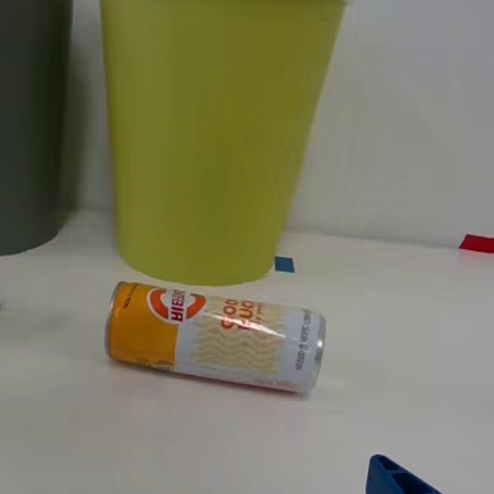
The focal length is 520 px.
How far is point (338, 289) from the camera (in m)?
0.485
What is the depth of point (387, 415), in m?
0.328
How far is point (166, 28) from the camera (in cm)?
35.8
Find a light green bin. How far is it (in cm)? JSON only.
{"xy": [211, 117], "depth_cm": 38.5}
